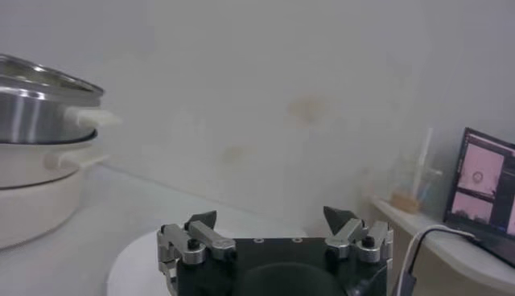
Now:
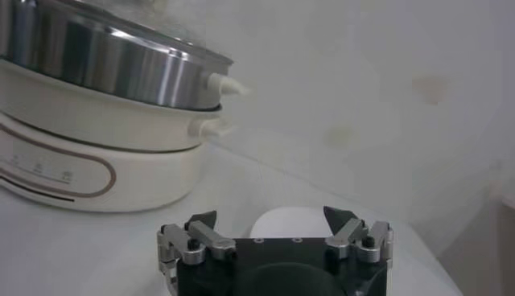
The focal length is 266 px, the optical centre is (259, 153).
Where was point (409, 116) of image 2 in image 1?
[294, 134]
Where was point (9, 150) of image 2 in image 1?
out of view
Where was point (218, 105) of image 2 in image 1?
[91, 134]
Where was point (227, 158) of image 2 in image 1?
[128, 182]
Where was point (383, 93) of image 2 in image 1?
[270, 115]
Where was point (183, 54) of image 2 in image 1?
[38, 94]
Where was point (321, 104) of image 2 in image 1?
[218, 125]
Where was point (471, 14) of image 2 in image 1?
[330, 51]
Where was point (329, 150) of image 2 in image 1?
[229, 167]
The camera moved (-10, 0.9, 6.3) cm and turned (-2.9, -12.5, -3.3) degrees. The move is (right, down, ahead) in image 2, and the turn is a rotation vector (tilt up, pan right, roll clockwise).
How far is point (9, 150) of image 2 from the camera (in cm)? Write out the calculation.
Match in image 1: out of view, so can't triangulate
Depth ≈ 27.3 cm
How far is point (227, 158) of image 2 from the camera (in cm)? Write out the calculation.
Match in image 1: (128, 182)
Lens distortion: small
Corrected for the turn = (128, 182) rotated by (2.9, 12.5, 3.3) degrees = (193, 161)
Parallax in x = 193 − 227 = -34 px
Pixels from centre = 193 − 259 = -66 px
Depth = (focal length × move right − pixels from centre × move ahead) ÷ parallax = (266 × (-10) − (-66) × 6.3) ÷ (-34) = (-2660 − (-415.8)) ÷ (-34) = -2244.2 ÷ (-34) = 66.0 cm
